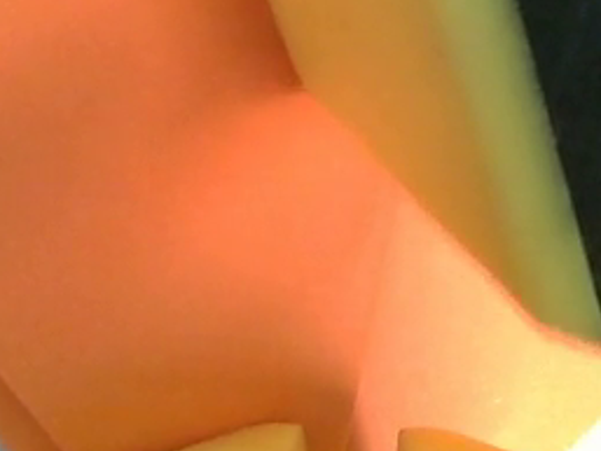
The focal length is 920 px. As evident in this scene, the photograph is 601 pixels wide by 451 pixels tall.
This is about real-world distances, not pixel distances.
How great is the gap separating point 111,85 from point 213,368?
0.029 m

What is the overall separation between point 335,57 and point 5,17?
28 mm

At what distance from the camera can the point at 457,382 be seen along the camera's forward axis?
0.343ft

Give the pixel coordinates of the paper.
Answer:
[73, 103]

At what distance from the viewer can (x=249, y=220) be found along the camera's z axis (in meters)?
0.090

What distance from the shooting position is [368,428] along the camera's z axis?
101mm

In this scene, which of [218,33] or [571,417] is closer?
[218,33]

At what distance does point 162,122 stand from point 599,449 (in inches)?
2.71

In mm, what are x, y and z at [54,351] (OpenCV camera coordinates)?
(-22, 11, 84)

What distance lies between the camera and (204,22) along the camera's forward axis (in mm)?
85

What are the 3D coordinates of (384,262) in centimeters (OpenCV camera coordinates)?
(0.9, 0.4, 9.8)

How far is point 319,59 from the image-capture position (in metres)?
0.078

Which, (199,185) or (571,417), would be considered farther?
(571,417)

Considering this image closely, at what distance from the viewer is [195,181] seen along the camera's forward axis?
0.287ft

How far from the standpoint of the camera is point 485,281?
104 mm

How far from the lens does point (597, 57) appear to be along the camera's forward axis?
42mm

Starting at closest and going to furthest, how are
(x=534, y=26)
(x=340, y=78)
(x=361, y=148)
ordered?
(x=534, y=26) → (x=340, y=78) → (x=361, y=148)

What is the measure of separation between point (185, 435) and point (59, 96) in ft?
0.114
